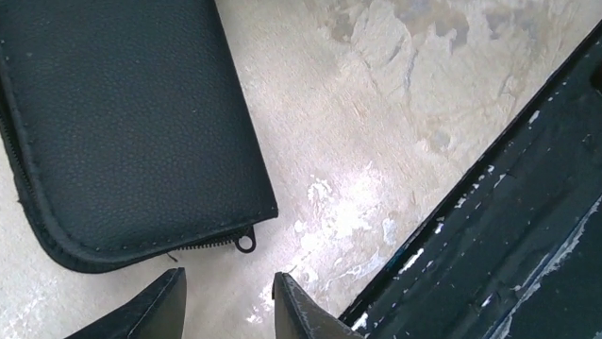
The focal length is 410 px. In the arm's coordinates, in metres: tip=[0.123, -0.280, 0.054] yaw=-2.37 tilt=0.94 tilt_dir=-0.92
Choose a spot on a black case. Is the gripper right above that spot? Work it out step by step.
Black case: pixel (104, 59)
Going straight down, the gripper lands at: (216, 272)
Error right in the image ≈ -0.049 m
Error up in the image ≈ 0.083 m
Image right, in the arm's axes = (cos(yaw), sin(yaw)) = (cos(-2.37), sin(-2.37)) = (-0.717, -0.697)
Image up, in the arm's axes = (-sin(yaw), cos(yaw)) = (0.697, -0.717)
Move = error right × image right + error up × image up = -0.049 × (-0.717, -0.697) + 0.083 × (0.697, -0.717) = (0.093, -0.025) m
Target = tip + move = (0.123, -0.280) + (0.093, -0.025) = (0.216, -0.305) m
Distance to move = √(0.093² + (-0.025)²) = 0.096 m
Lined up (within 0.02 m)? 0.096 ≥ 0.02, so no
